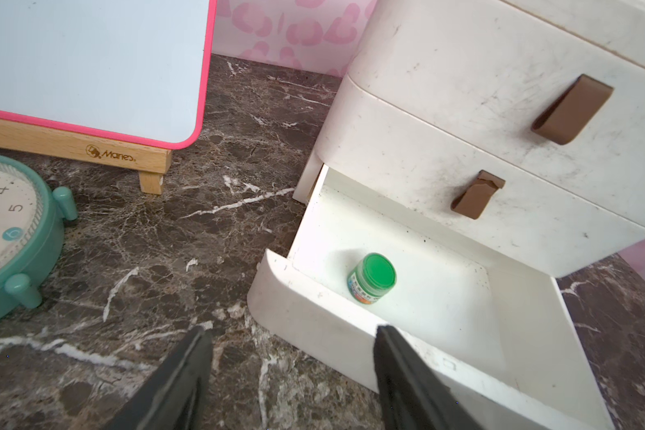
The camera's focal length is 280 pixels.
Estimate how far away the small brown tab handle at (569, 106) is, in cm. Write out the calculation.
Physical span: about 2.2 cm
Edges: (559, 97), (587, 122)
Apparent span = sqrt((587 - 559)^2 + (122 - 97)^2) = 38 px
Depth = focal length * physical span / apparent span = 280 * 2.2 / 38 = 16.2 cm
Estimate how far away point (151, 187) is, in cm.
26.9
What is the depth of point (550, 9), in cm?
14.9
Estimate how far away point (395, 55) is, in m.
0.19
